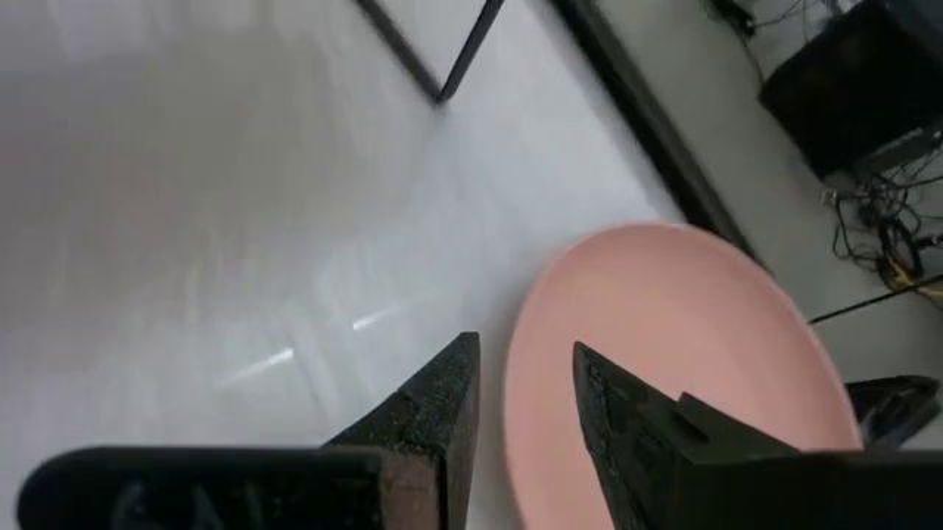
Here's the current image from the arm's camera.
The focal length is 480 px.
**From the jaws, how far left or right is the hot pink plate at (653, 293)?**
8.2 cm to the right.

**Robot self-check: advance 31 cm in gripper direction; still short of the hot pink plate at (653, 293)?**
no

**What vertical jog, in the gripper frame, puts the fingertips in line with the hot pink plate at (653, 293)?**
4.4 cm down.

